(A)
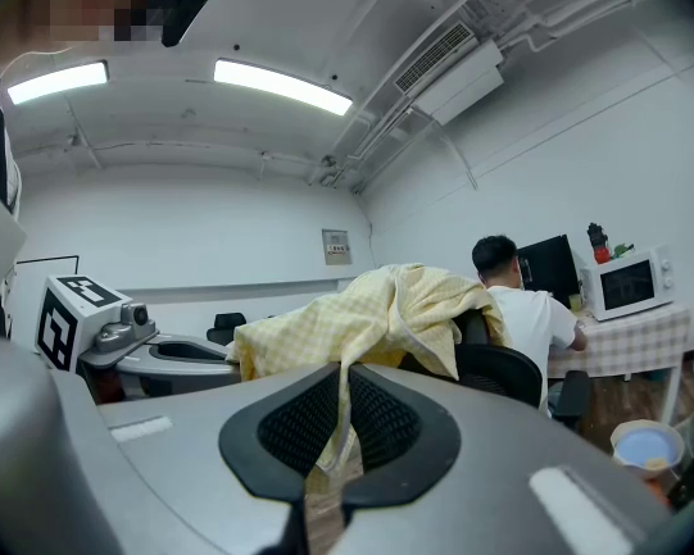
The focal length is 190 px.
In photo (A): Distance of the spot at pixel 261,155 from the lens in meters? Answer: 2.00
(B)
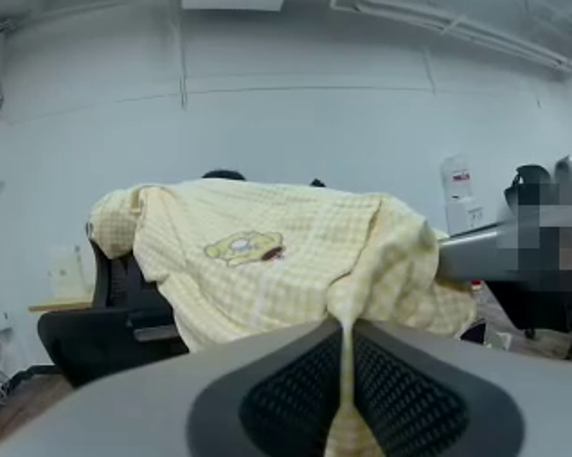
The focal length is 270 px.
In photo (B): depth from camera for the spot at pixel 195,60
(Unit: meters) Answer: 2.09
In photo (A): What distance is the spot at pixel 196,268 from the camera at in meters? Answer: 1.86
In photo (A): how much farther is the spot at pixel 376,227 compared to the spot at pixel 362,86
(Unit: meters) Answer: 1.46
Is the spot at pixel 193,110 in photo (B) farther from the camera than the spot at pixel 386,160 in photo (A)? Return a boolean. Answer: False
